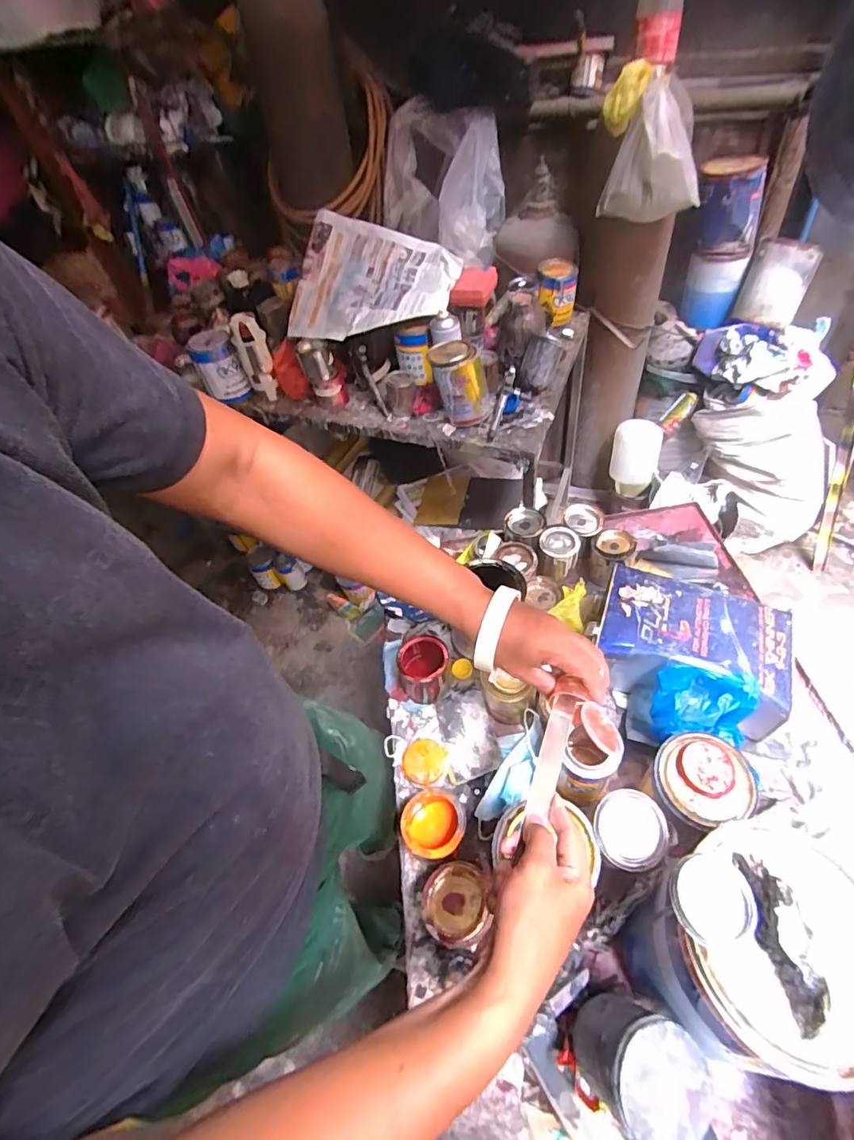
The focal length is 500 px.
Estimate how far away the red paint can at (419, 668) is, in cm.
70.5
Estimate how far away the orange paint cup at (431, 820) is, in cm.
59.6
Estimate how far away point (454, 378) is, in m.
1.013
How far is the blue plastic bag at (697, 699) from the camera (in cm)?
61.0
